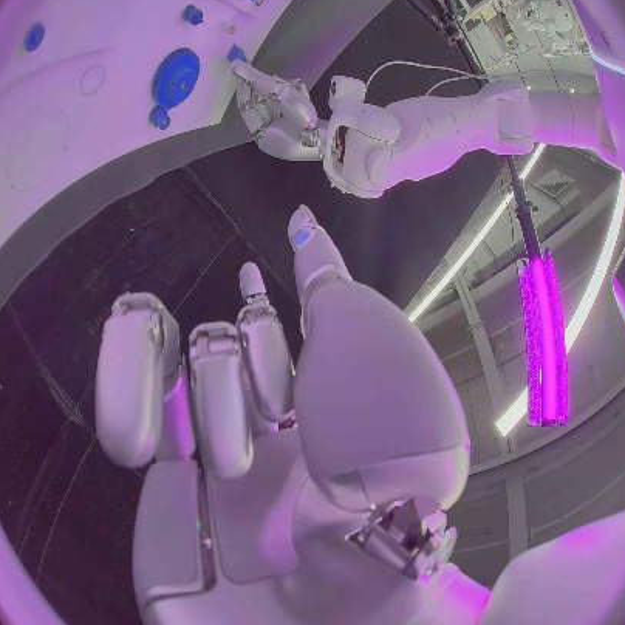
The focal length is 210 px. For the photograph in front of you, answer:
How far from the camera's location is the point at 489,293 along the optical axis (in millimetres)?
2306

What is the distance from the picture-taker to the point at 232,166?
0.795 metres

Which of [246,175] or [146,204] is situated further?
[246,175]

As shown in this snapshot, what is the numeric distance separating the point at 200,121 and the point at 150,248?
54.4 cm

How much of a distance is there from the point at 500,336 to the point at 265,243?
2.852 metres

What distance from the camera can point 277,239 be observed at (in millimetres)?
1004

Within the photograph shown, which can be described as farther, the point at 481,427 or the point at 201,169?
the point at 481,427

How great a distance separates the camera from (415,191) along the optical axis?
100.4 centimetres

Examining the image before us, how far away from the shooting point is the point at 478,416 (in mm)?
1960

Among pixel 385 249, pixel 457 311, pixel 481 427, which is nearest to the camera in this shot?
pixel 385 249

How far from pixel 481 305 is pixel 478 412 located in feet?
3.769

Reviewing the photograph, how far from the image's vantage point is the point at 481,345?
72.71 inches

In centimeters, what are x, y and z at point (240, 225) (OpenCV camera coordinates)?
(-34.3, -33.2, 92.9)

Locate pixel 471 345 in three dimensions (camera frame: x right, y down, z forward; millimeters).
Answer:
(2021, 358, 2212)

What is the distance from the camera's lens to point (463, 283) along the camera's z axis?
7.488ft

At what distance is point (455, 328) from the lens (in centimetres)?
237.8

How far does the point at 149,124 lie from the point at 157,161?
74 millimetres

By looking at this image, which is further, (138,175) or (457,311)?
(457,311)

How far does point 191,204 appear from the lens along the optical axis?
2.445 feet

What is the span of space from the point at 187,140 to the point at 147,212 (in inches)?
21.21

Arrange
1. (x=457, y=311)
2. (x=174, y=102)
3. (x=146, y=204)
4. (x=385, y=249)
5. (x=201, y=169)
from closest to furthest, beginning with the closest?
(x=174, y=102), (x=146, y=204), (x=201, y=169), (x=385, y=249), (x=457, y=311)

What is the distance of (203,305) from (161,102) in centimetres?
66.1

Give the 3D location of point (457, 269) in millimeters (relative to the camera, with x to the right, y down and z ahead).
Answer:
(1697, -387, 2089)
